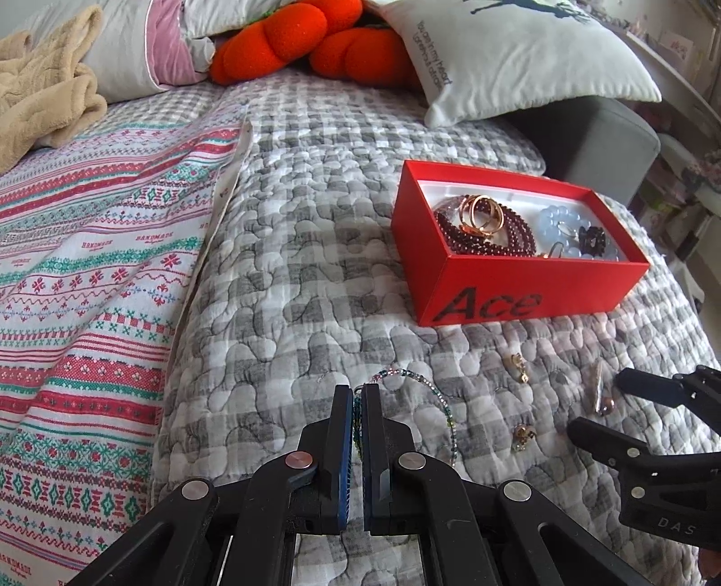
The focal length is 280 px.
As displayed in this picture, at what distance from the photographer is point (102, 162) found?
1.130 feet

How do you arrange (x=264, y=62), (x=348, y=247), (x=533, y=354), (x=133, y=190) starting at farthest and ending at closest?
(x=264, y=62), (x=133, y=190), (x=348, y=247), (x=533, y=354)

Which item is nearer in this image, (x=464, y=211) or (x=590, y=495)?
(x=590, y=495)

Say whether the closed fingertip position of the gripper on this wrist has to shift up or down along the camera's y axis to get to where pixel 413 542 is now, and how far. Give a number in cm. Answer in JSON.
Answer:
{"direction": "down", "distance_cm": 6.9}

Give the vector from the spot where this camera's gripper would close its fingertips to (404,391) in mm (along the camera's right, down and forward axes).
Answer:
(22, 10, 35)

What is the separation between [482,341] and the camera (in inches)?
7.54

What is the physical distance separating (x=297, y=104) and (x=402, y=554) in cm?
53.4

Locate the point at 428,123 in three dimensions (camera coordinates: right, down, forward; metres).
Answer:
(0.096, -0.256, 0.418)

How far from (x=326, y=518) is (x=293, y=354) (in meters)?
0.115

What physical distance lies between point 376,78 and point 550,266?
0.529 meters

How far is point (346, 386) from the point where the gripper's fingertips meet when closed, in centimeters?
1.6

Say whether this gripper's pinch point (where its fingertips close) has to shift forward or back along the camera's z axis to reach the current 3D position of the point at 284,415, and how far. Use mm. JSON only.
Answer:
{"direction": "forward", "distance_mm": 20}

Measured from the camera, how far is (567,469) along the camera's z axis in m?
0.141

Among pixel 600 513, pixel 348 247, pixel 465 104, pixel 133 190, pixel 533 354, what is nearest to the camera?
pixel 600 513

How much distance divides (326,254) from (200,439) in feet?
0.459

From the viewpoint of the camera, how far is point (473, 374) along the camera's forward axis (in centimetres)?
17.8

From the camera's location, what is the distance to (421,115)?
0.458 metres

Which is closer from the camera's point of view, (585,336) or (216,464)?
(216,464)

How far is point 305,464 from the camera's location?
74 mm

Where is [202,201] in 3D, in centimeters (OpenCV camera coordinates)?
(-15.8, -10.1, 29.1)

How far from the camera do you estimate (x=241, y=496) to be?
67mm

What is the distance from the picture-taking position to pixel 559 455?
14.7cm

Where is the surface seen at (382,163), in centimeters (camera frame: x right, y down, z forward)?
(2.1, -13.7, 30.6)

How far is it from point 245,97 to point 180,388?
0.506 meters

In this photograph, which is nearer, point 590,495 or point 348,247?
point 590,495

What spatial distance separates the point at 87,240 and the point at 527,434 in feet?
1.387

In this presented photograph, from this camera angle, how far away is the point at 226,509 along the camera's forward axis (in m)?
0.062
